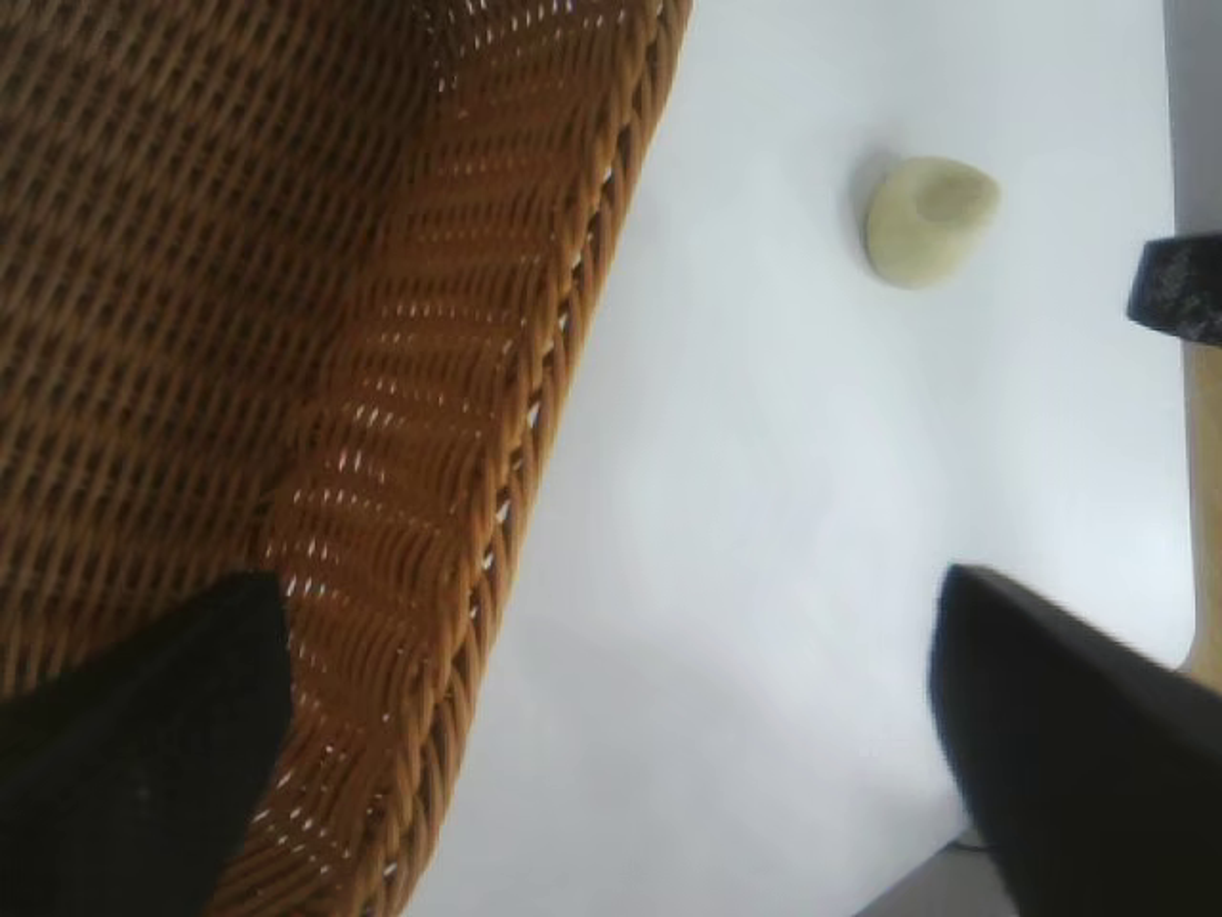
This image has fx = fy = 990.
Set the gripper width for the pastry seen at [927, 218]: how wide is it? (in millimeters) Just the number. 49
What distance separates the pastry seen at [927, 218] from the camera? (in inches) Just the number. 16.7
